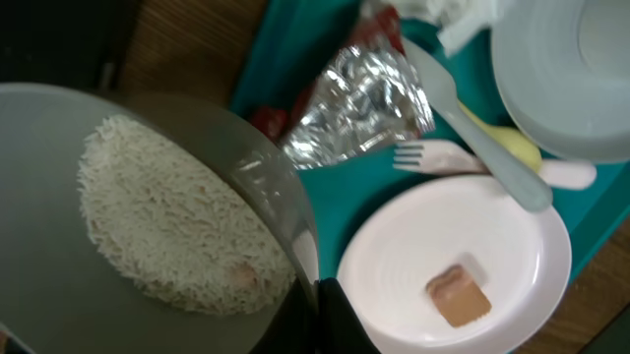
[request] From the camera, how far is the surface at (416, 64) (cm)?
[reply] 18.4 cm
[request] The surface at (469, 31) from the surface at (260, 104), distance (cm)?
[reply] 13.3 cm
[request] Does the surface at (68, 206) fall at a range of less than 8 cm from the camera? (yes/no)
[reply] no
